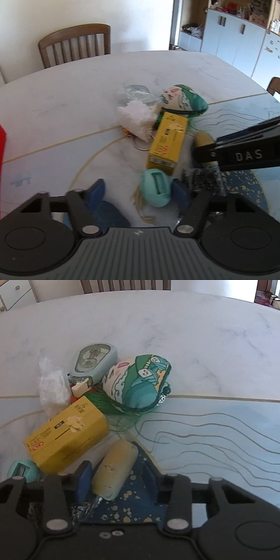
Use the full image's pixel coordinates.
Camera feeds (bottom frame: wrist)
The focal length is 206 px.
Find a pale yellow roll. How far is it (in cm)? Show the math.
Location: (116, 469)
Opposite edges: (99, 496), (130, 441)
Size in the image = √((130 − 99)² + (496 − 441)²) = 63 px
True size ≈ 5.2 cm
Depth = focal length × true size ÷ size in the image = 206 × 5.2 ÷ 63 = 17.0 cm
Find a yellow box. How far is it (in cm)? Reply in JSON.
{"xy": [68, 438], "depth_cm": 16.3}
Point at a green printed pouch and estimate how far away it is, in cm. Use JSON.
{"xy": [139, 384], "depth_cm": 16.8}
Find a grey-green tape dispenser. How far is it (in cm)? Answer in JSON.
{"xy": [94, 362], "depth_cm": 21.9}
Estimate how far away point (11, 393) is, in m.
0.252
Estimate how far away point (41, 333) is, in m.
0.329
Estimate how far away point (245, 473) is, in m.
0.154
